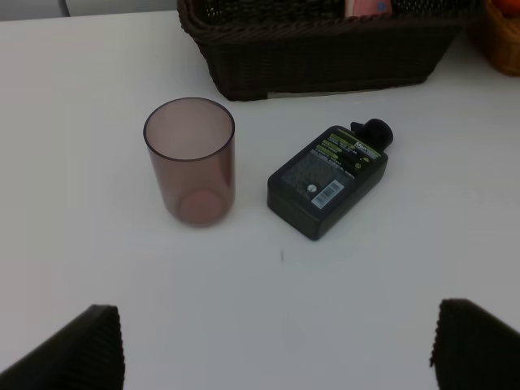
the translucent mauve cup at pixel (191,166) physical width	65 millimeters
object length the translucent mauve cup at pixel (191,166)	108 millimeters
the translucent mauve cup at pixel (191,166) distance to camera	362 millimeters
